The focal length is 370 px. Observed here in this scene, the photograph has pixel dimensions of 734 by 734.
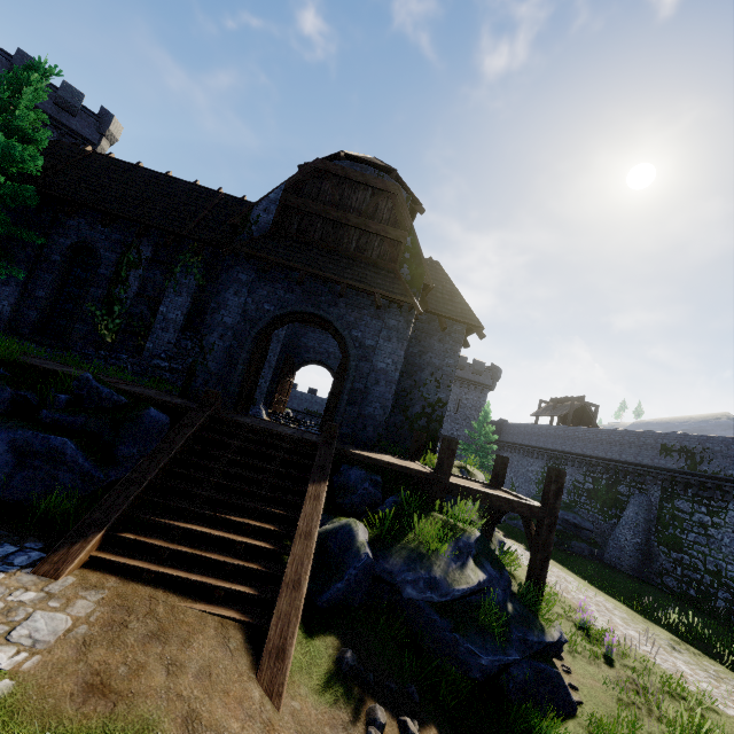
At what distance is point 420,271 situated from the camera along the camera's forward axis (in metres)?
12.5

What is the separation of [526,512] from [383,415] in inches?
189

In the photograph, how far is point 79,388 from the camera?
7.79m

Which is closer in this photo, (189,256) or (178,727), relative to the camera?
(178,727)

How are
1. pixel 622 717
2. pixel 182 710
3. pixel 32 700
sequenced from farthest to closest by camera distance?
pixel 622 717
pixel 182 710
pixel 32 700

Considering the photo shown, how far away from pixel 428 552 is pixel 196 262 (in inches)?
525

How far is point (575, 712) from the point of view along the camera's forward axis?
315 inches

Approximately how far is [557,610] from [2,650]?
1635 cm

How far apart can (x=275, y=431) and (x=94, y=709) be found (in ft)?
18.9

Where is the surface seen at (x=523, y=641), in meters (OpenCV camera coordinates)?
(3.20, 5.62, 7.51)

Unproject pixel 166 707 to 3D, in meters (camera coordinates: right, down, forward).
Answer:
(-1.90, 3.23, 3.49)

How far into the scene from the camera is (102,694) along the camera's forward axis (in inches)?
134

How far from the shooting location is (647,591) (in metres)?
21.9

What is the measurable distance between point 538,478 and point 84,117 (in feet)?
172

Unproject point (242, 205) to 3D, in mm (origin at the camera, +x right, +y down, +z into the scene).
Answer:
(-5610, -7265, 16547)

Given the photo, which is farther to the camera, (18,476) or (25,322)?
(25,322)

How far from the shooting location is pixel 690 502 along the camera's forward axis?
23953mm

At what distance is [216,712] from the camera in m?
3.66

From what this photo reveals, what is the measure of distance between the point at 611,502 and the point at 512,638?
2906 cm

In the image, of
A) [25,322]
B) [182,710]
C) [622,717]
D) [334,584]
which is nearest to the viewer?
[182,710]

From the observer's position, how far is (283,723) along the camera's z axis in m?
3.93

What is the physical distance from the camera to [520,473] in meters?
44.1

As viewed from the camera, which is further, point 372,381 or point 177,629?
point 372,381
